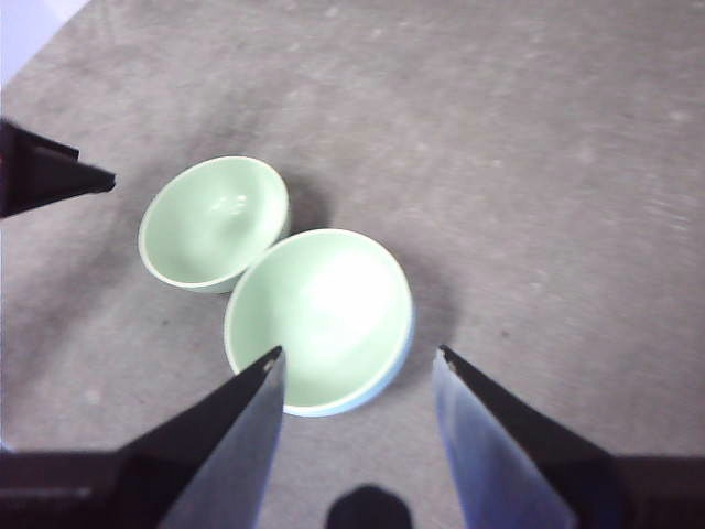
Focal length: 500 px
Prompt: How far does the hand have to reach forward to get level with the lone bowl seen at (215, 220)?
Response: About 36.4 centimeters.

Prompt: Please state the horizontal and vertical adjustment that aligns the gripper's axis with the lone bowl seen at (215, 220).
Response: 14.5 centimeters left and 6.9 centimeters down.

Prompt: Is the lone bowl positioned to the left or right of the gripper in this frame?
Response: Left.

